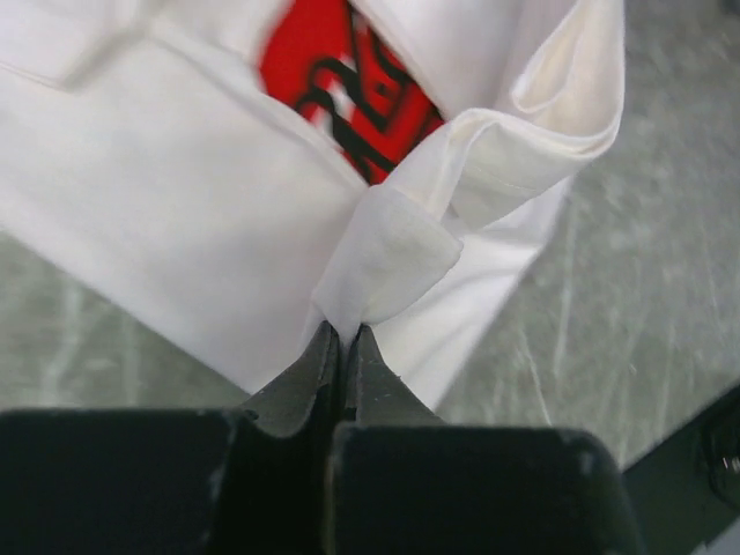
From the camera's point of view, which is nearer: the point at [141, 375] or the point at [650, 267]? the point at [141, 375]
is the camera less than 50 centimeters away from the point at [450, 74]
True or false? true
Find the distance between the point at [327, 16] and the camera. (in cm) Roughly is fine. 21 centimeters
